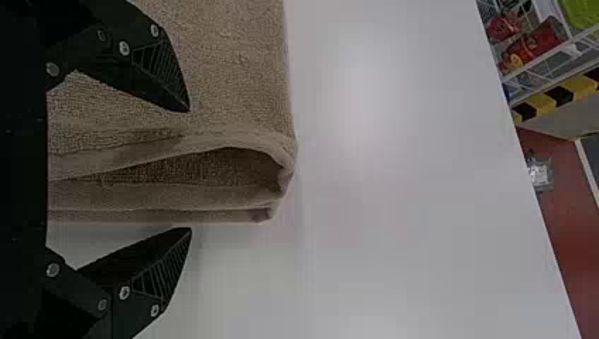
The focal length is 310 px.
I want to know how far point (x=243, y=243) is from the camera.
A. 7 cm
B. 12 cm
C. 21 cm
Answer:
C
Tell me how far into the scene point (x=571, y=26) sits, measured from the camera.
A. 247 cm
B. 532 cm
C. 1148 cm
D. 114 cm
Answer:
D
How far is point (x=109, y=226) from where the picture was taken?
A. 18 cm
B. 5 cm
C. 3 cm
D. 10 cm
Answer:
A
